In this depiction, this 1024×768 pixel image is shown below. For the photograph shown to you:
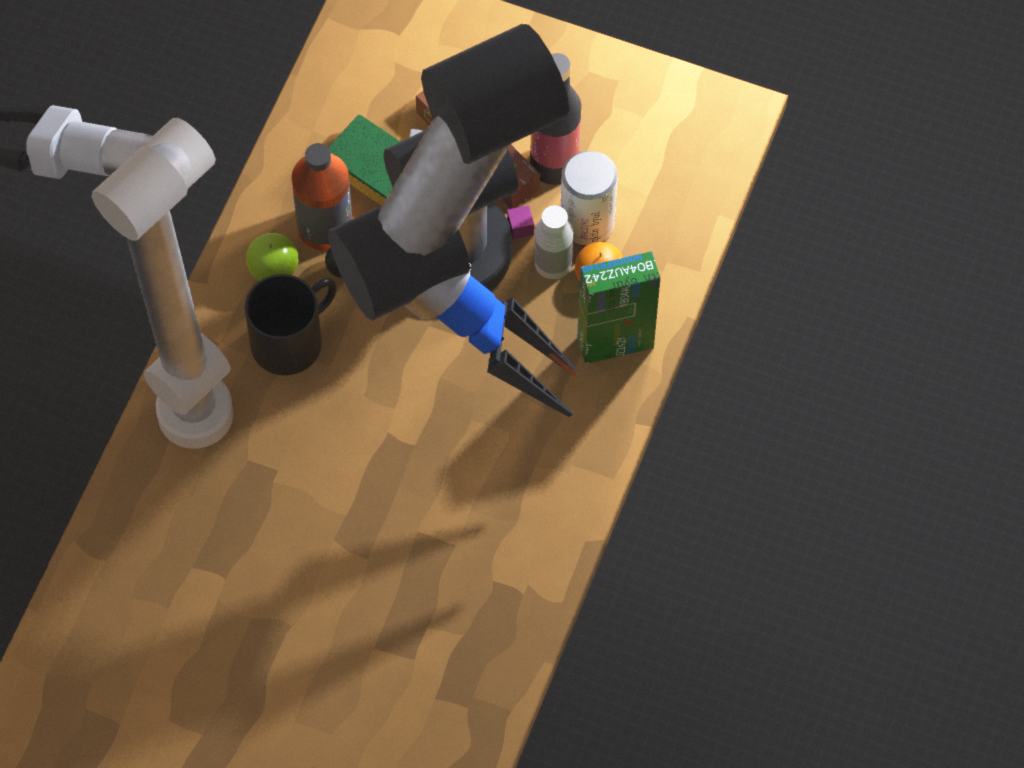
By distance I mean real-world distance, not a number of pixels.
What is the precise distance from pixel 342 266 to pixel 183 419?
0.344 metres

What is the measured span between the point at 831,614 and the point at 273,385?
1.038 m

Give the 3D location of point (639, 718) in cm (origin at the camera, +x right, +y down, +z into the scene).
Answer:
(17.5, 45.8, 442.8)

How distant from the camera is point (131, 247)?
3.426 metres

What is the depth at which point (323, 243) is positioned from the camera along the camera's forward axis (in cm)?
389.2

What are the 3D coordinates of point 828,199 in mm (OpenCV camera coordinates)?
(469, -273, 4787)

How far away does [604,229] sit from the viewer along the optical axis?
3885mm

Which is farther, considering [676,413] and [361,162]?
[676,413]

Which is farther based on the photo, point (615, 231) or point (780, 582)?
point (780, 582)

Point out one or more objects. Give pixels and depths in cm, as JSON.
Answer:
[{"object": "bottle", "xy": [320, 195], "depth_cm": 379.5}, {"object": "box", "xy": [618, 307], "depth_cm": 372.9}]

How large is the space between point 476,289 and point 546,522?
337 millimetres

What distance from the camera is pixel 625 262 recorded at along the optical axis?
369.9 centimetres

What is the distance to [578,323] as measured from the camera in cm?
381.8

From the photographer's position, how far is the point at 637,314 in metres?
3.758

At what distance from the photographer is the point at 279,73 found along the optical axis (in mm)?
4879

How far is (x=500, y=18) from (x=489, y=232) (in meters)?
0.327

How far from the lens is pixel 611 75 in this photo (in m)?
4.018
